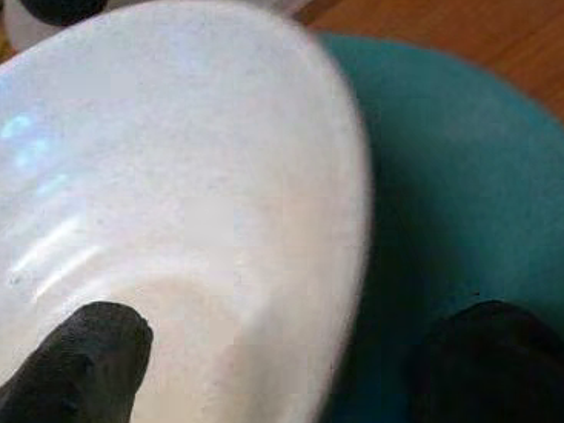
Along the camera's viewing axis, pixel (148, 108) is 16.1 centimetres out.
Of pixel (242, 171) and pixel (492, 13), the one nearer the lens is pixel (242, 171).
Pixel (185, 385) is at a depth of 14.1 centimetres.
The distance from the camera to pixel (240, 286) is 14.6 centimetres.
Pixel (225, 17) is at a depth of 13.0 centimetres.
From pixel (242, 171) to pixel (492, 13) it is 11.2 centimetres.
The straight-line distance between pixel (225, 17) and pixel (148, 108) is 4.1 centimetres.
